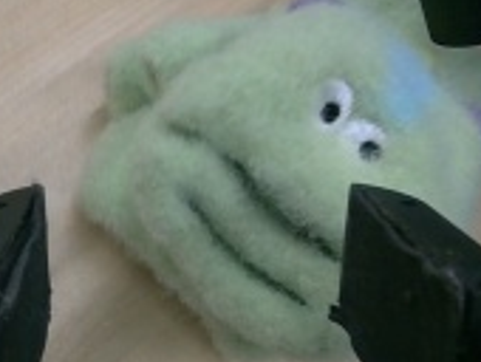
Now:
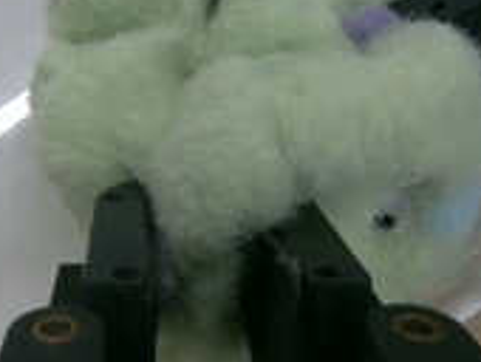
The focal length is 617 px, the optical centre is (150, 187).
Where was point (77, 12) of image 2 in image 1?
moved
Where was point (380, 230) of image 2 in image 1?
moved
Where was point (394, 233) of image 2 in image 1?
moved
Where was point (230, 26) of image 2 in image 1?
moved
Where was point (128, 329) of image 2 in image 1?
on the gripper
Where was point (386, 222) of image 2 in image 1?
moved
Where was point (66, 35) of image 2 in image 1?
moved
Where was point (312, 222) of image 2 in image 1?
on the gripper
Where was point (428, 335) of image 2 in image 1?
on the gripper
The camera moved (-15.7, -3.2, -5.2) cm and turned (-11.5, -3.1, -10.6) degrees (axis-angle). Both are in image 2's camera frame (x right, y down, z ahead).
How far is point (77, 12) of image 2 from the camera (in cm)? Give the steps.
In image 1: it moved, so can't triangulate
Depth by eye ≈ 10.9 cm
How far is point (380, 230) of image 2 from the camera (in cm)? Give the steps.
In image 1: it moved, so can't triangulate
Depth by eye ≈ 10.1 cm
